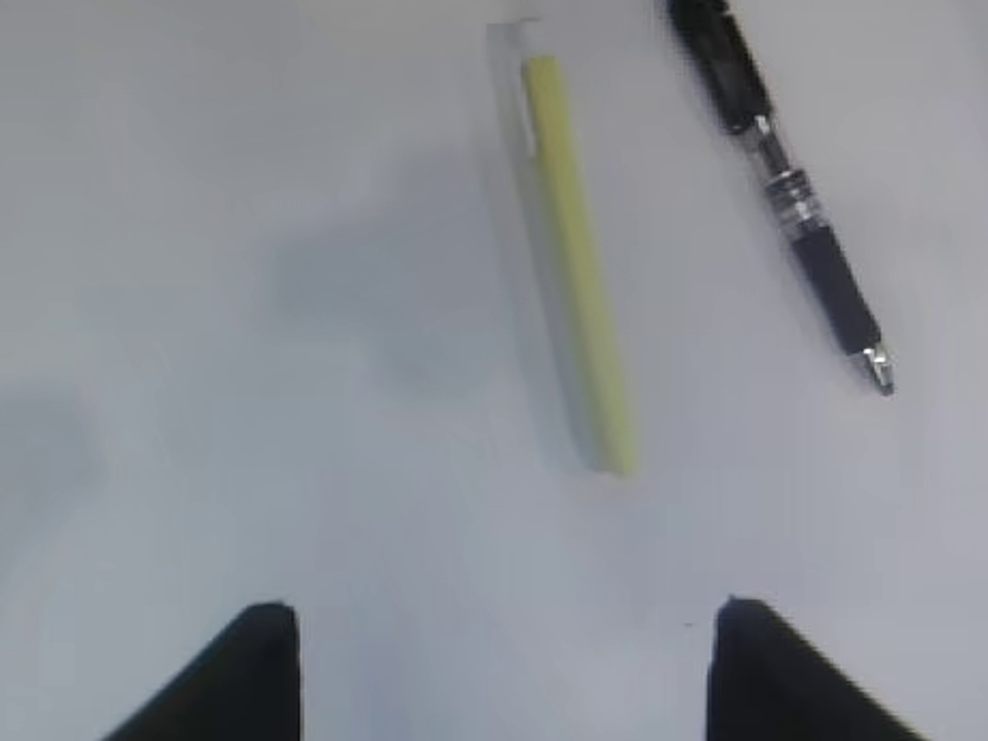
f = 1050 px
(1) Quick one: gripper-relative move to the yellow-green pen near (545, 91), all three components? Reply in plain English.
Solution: In the end effector's own frame, reaching the yellow-green pen near (545, 91) takes a move of 0.5 in to the right, 1.9 in up and 7.9 in forward.
